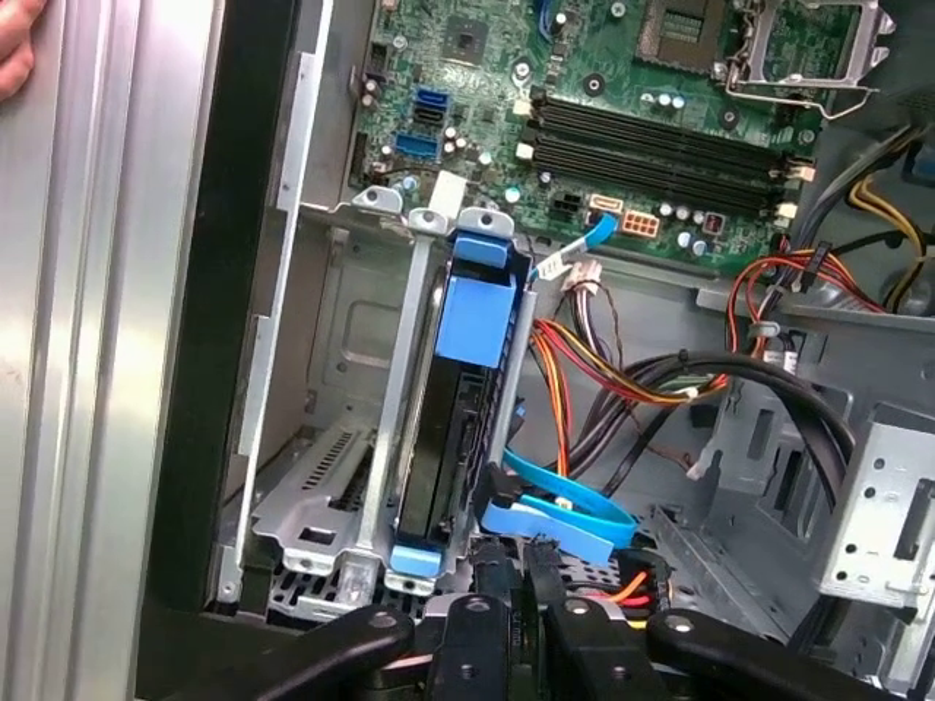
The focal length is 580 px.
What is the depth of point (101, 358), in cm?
35.4
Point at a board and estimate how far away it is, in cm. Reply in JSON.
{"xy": [459, 50], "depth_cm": 31.2}
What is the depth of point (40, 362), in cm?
35.4
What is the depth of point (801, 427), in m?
0.249
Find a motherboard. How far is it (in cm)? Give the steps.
Location: (576, 110)
Opposite edges: (363, 72), (811, 150)
Size in the image = sqrt((811 - 363)^2 + (150 - 72)^2) = 455 px
Actual size: about 25.0 cm
Distance from the camera = focal length * actual size / size in the image = 580 * 25.0 / 455 = 31.9 cm
